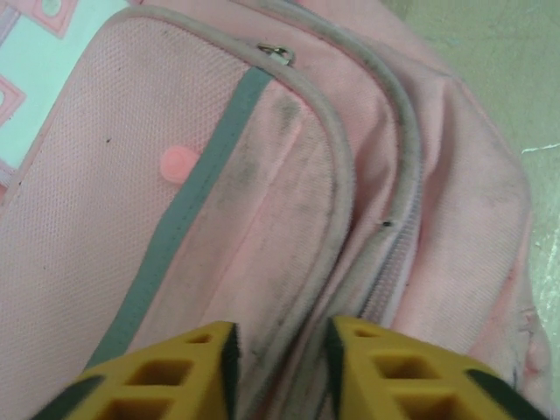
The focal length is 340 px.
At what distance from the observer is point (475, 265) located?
107mm

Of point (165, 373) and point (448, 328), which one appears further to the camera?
point (448, 328)

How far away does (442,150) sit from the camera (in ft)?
0.37

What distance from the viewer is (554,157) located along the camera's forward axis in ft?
0.60

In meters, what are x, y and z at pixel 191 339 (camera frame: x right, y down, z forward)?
(-0.020, 0.030, 0.078)

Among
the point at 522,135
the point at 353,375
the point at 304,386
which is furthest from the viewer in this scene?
the point at 522,135

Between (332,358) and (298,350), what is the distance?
0.049 feet

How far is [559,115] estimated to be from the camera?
7.21 inches

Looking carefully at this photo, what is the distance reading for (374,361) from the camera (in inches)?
2.74

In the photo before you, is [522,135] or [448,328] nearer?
[448,328]

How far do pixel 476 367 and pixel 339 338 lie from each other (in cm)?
2.7

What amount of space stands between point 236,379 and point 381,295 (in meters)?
0.05

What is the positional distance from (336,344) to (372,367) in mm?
14

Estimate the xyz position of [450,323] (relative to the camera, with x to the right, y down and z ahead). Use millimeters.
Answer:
(54, 35, 105)

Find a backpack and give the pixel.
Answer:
[219, 175]

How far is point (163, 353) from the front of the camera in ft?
0.24

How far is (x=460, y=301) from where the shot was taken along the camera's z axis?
106 millimetres

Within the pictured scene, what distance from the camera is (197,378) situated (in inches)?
2.45
